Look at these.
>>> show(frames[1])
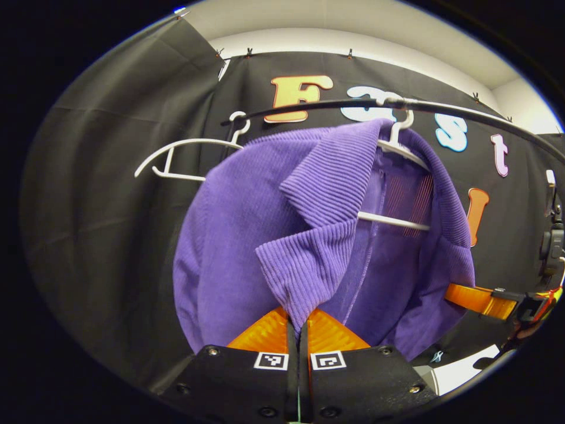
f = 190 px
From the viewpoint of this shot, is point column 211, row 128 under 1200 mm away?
yes
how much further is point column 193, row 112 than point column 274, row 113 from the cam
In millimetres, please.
343
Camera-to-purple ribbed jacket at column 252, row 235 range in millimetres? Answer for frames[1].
174
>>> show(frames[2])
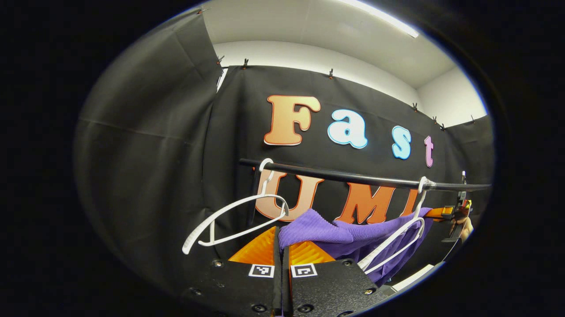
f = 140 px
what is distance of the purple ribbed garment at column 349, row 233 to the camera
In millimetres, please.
121
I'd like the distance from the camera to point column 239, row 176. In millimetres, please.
670
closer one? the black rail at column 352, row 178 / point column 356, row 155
black rail at column 352, row 178
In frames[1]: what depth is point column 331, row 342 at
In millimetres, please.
79
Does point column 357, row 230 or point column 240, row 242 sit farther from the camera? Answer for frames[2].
point column 240, row 242
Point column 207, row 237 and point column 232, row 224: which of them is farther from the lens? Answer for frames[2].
point column 232, row 224
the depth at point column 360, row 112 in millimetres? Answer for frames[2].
665
